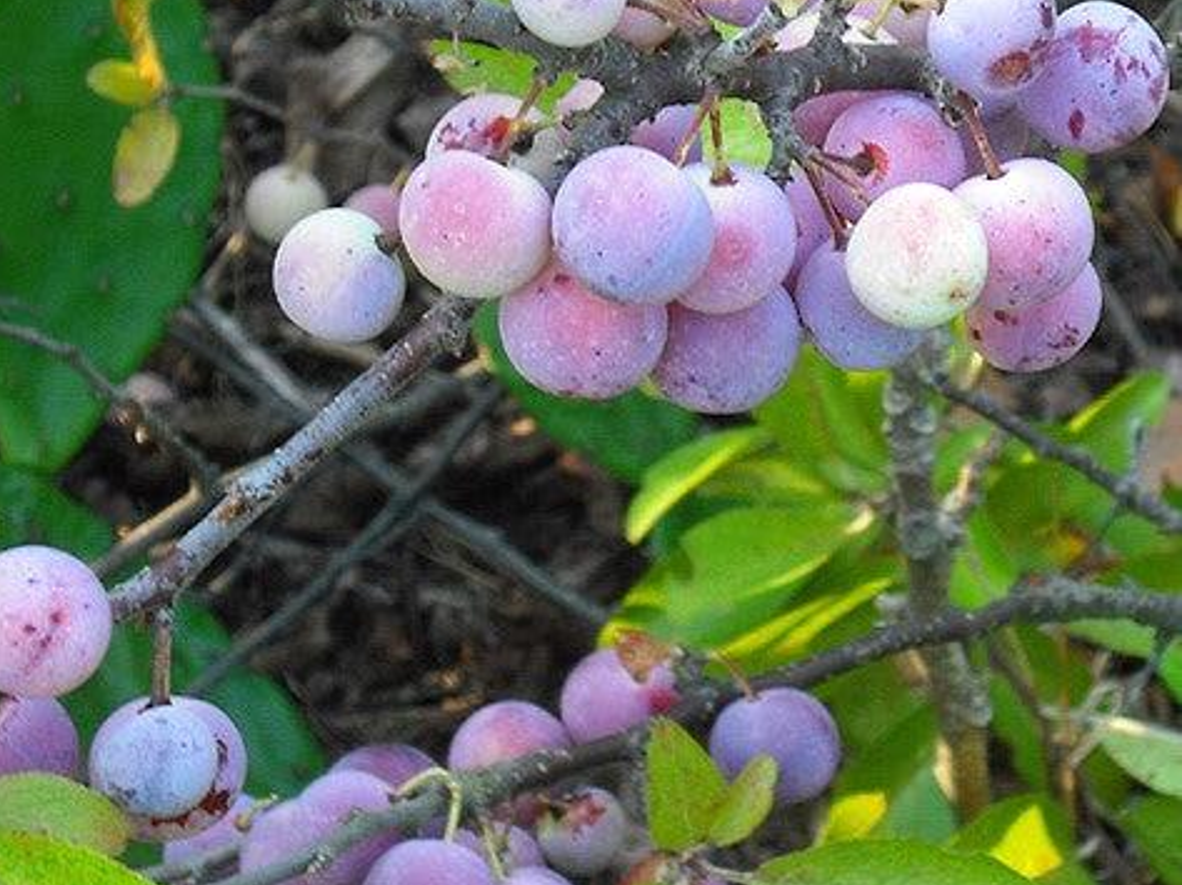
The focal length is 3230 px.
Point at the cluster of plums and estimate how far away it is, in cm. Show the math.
Position in the image: (720, 218)
Edges: (256, 218), (1163, 68)
Size in the image = sqrt((1163 - 256)^2 + (218 - 68)^2) = 919 px
Actual size ≈ 10.1 cm
Depth = focal length * actual size / size in the image = 3230 * 10.1 / 919 = 35.5 cm
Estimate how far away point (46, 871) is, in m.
0.372
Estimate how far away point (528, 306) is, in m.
0.359
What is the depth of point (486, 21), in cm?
36.4
